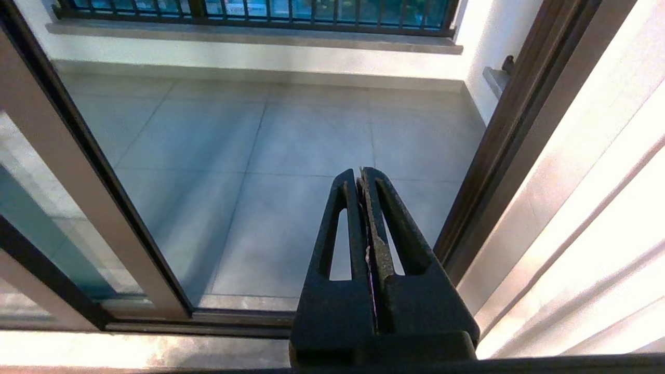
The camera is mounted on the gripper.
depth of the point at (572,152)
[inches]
around 16.3 inches
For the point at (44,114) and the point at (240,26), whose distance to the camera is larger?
the point at (240,26)
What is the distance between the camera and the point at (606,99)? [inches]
around 14.4 inches
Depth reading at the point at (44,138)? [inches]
around 22.3 inches
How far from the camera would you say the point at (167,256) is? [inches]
around 47.4 inches
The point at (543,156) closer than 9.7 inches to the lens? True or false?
false
